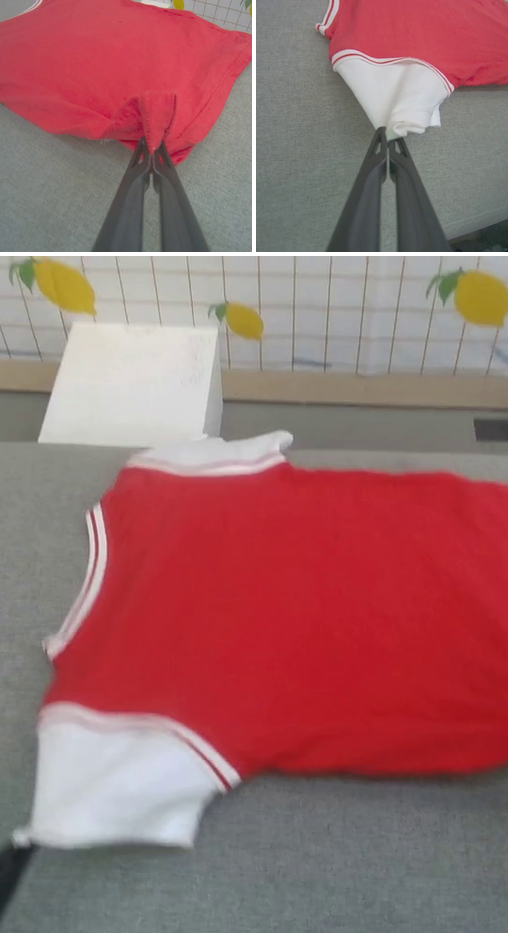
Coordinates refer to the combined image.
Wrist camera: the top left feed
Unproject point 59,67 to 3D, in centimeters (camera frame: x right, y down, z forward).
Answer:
(-8.7, -7.7, 23.7)

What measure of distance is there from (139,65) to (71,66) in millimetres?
91

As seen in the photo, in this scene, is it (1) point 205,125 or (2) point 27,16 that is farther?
(2) point 27,16

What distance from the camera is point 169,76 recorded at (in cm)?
20.3

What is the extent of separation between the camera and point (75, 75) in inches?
8.90

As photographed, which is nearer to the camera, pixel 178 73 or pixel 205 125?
pixel 205 125

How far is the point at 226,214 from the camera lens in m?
0.136

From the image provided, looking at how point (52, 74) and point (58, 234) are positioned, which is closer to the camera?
point (58, 234)

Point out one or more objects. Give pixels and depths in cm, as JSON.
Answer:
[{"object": "cloth", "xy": [88, 69], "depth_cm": 22.9}]

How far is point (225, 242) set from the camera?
128 millimetres

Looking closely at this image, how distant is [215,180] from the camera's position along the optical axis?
5.92 inches

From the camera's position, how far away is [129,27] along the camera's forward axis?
10.66 inches

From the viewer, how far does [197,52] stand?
0.223 meters

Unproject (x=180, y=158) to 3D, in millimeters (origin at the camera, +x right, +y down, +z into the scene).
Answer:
(50, 30, 154)

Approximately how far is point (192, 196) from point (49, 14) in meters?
0.381

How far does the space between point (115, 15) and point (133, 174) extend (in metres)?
0.305

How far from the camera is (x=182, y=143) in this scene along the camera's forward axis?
149 millimetres

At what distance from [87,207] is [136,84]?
13.8 cm
